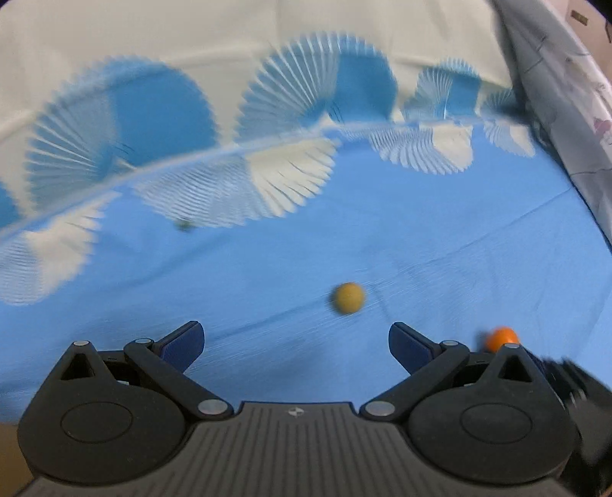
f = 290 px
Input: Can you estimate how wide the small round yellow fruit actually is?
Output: about 2.7 centimeters
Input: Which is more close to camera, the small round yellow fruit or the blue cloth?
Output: the small round yellow fruit
